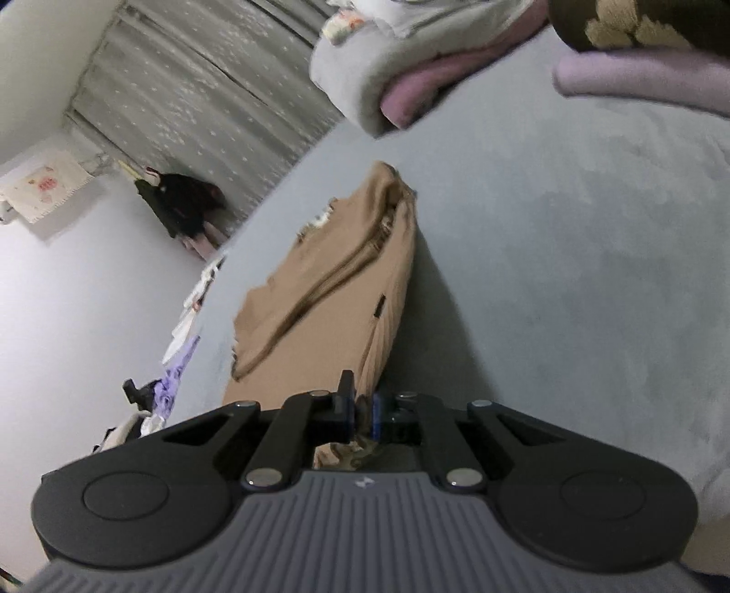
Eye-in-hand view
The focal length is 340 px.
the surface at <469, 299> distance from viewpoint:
22.4cm
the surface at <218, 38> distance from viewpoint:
179.5cm
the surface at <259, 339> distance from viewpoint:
45.4cm
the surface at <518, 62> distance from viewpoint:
39.1cm
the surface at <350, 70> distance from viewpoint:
57.1cm
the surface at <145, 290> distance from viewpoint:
222.0cm
